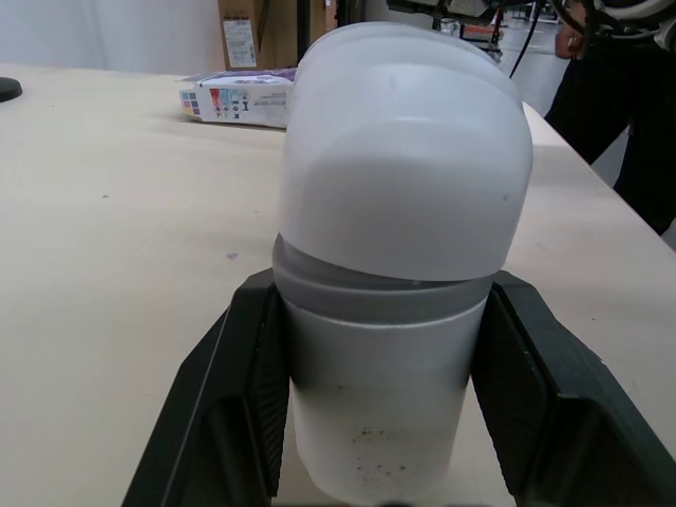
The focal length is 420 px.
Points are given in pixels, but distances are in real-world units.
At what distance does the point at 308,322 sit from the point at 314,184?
0.03 meters

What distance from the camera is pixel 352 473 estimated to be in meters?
0.09

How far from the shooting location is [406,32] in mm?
75

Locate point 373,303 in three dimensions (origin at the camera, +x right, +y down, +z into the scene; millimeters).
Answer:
(5, 8, 67)

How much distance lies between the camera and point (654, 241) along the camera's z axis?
0.26 m

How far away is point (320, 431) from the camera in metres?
0.09

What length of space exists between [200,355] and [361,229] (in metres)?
0.03

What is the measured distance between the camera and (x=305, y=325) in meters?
0.07

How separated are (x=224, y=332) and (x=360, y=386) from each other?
0.03m

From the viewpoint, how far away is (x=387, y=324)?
6.8 cm

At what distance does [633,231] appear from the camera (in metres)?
0.27

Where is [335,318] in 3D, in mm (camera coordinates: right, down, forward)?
(-1, 11, 70)

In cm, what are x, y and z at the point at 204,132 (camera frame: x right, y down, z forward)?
(-12.9, -11.4, 39.4)

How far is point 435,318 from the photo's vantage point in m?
0.07

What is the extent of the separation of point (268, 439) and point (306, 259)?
0.03 m

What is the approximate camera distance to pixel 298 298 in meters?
0.07

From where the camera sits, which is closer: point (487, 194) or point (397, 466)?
point (487, 194)

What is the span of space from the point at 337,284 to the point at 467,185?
0.082 feet

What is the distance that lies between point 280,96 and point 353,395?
1.157 ft
